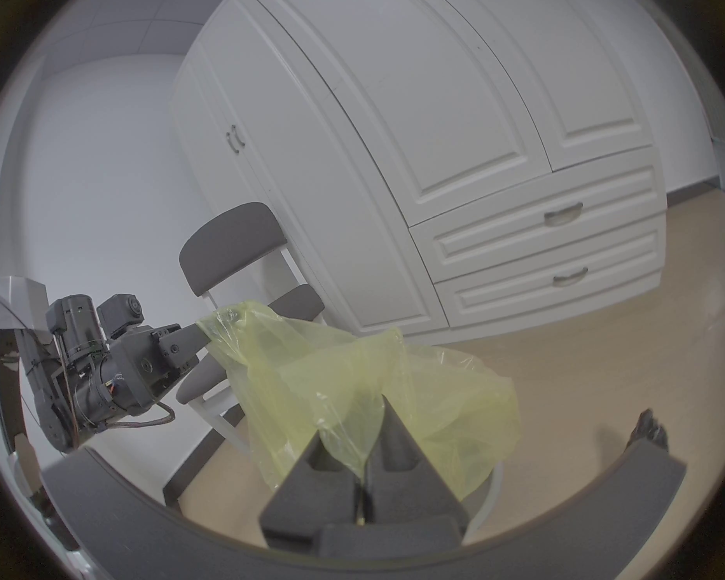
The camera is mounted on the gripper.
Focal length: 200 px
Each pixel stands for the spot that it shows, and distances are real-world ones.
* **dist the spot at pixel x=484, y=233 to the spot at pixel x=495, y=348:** 36.5cm
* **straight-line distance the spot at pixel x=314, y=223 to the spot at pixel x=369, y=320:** 40.9cm
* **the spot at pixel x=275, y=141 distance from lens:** 53.3cm
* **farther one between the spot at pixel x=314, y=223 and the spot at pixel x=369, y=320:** the spot at pixel x=369, y=320
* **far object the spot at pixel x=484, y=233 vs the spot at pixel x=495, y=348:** the spot at pixel x=495, y=348
